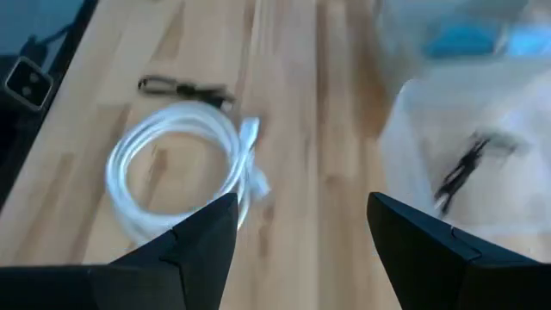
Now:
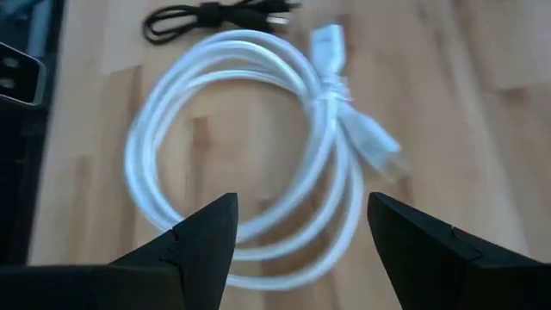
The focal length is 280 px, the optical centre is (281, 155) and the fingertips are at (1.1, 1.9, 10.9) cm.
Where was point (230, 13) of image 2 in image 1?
[199, 92]
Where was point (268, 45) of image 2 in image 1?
[218, 118]
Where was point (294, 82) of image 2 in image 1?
[226, 143]
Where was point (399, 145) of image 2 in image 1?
[271, 189]
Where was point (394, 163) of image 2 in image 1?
[267, 198]
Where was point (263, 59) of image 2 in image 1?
[212, 126]
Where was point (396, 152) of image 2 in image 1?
[267, 192]
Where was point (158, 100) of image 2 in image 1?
[140, 132]
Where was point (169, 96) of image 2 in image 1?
[148, 132]
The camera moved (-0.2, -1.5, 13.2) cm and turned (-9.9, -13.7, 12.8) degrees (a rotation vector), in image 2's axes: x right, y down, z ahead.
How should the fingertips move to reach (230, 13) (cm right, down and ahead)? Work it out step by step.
In image 1: (199, 92)
Lens distortion: small
With the camera's turn undone = (199, 92) rotated by (9.9, 13.7, -12.8) degrees = (248, 56)
Disparity in y = 56 - 13 = 43 px
Pixels from centre = 56 - 155 = -99 px
Depth = (focal length * move down - pixels from centre * move ahead) / disparity = (280 * (-1.5) - (-99) * 13.2) / 43 = (-420 - (-1306.8)) / 43 = 886.8 / 43 = 20.6 cm
Right of the camera = (x - centre x) * depth / focal length = (230 - 281) * 20.6 / 280 = -3.8 cm
Down from the camera = (y - centre y) * depth / focal length = (13 - 155) * 20.6 / 280 = -10.4 cm
From the fingertips = (right, down, depth) - fingertips = (-3.8, -10.4, 20.6) - (1.1, 1.9, 10.9) = (-4.9, -12.3, 9.7) cm
Between the fingers? no
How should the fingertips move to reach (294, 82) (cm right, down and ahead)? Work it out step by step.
In image 1: (226, 143)
Lens distortion: small
With the camera's turn undone = (226, 143) rotated by (9.9, 13.7, -12.8) degrees = (286, 100)
Disparity in y = 100 - 82 = 18 px
Pixels from centre = 100 - 155 = -55 px
Depth = (focal length * move down - pixels from centre * move ahead) / disparity = (280 * (-1.5) - (-55) * 13.2) / 18 = (-420 - (-726)) / 18 = 306 / 18 = 17.0 cm
Right of the camera = (x - centre x) * depth / focal length = (294 - 281) * 17.0 / 280 = 0.8 cm
Down from the camera = (y - centre y) * depth / focal length = (82 - 155) * 17.0 / 280 = -4.4 cm
From the fingertips = (right, down, depth) - fingertips = (0.8, -4.4, 17.0) - (1.1, 1.9, 10.9) = (-0.3, -6.3, 6.1) cm
Between the fingers? no
